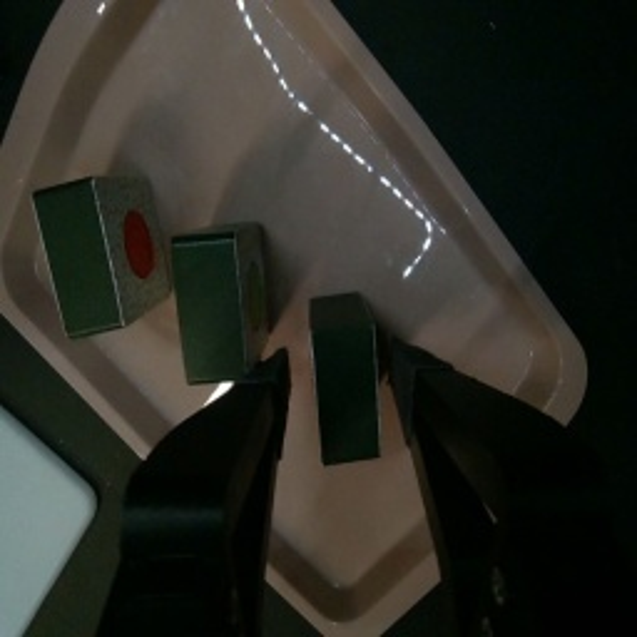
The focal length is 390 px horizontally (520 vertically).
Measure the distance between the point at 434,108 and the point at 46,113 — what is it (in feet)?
0.45

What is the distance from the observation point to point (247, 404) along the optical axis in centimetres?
10.1

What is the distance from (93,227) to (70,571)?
0.459ft

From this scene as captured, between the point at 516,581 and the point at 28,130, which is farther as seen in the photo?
the point at 28,130

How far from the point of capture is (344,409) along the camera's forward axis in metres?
0.13

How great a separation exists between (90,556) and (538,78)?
245mm

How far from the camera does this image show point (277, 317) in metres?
0.16

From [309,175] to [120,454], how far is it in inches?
4.91

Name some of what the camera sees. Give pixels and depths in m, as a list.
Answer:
- tray (376, 150): 0.146 m

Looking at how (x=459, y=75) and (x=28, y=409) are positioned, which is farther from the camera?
(x=28, y=409)

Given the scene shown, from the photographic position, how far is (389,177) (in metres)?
0.15

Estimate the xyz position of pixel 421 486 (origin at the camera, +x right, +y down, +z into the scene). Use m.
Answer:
(0.030, 0.038, 0.117)

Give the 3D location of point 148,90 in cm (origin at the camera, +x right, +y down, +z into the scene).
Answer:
(-6.4, -6.3, 14.2)

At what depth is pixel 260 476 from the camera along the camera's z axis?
0.369 feet

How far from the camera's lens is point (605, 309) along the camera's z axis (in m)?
0.15

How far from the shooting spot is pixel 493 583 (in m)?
0.08

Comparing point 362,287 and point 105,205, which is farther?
point 362,287

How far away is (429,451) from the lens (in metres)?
0.12
